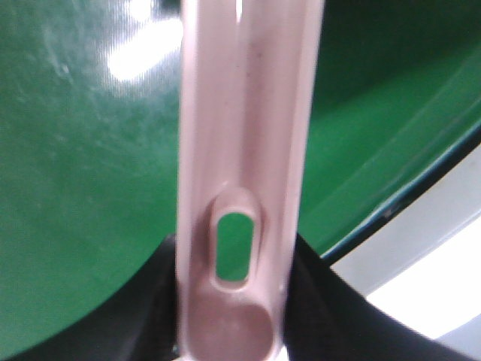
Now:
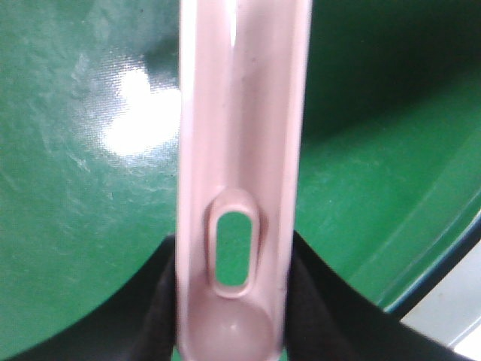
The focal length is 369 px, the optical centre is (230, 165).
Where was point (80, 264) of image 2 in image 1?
[66, 120]
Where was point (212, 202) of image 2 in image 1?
moved
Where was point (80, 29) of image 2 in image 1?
out of view
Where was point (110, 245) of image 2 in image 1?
[100, 98]
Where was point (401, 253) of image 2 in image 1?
[432, 120]
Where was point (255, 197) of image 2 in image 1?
moved
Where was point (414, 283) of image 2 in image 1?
[441, 156]
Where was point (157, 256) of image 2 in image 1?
on the gripper
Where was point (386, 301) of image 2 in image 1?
[406, 179]
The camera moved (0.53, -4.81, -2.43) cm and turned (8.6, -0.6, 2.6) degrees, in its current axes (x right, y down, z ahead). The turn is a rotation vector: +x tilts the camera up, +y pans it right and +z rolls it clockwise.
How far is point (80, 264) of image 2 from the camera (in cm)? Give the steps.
Match in image 1: (66, 120)
Lens distortion: small
Corrected for the turn = (66, 120) rotated by (-8.6, 0.6, -2.6) degrees = (71, 183)
Disparity in y = 183 − 264 = -81 px
Pixels from centre = 183 − 165 = 18 px
Depth = (focal length × move down − pixels from centre × move ahead) / disparity = (369 × (-4.81) − 18 × (-2.43)) / (-81) = (-1774.89 − (-43.74)) / (-81) = -1731.15 / (-81) = 21.4 cm
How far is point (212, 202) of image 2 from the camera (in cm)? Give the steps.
Match in image 1: it moved, so can't triangulate
Estimated depth ≈ 11.6 cm
